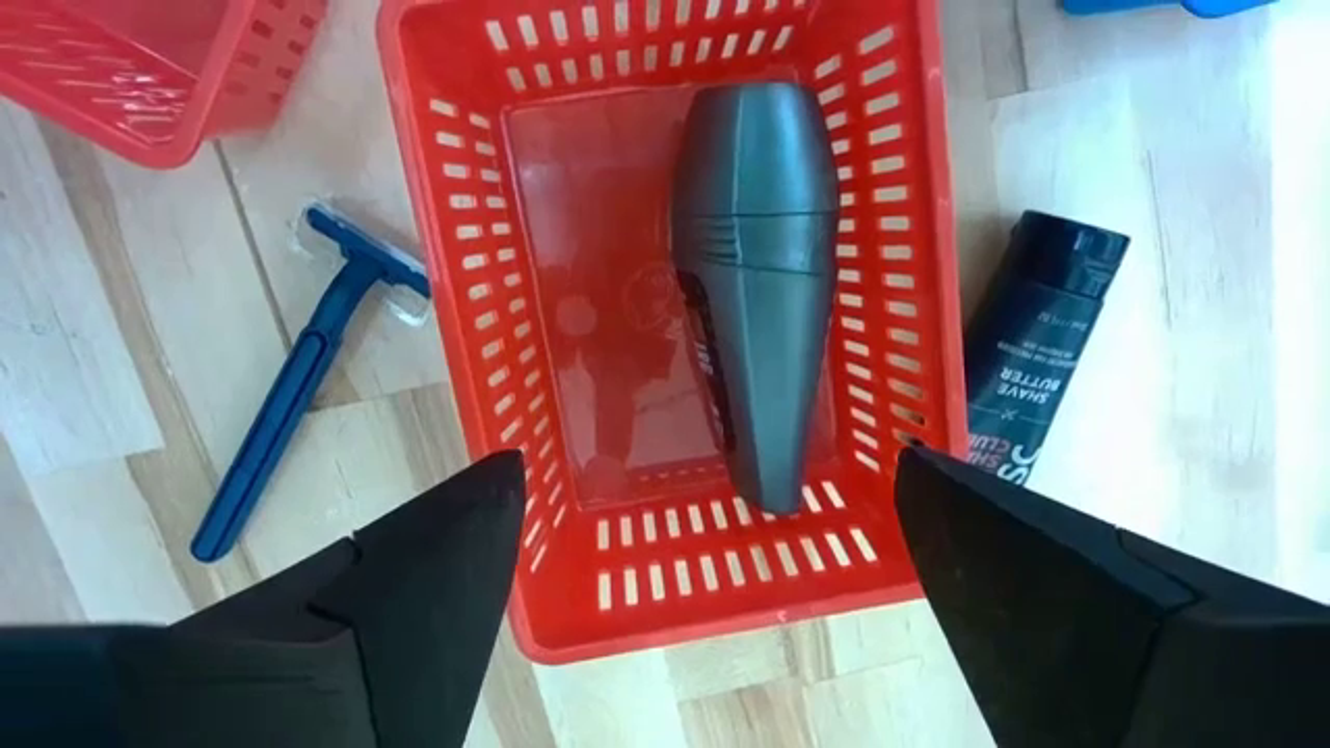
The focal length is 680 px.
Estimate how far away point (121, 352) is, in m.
0.196
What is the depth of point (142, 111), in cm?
14.5
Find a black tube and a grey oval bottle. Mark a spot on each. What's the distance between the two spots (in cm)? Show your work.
Black tube: pixel (1040, 341), depth ~ 18.9 cm
Grey oval bottle: pixel (759, 248), depth ~ 15.5 cm
Offset in the image plane ~ 8.7 cm
Depth offset = 18.9 - 15.5 = 3.4 cm
Total distance = sqrt(offset in the image plane**2 + depth offset**2) = sqrt(8.7**2 + 3.4**2) = 9.3 cm
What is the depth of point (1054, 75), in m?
0.197
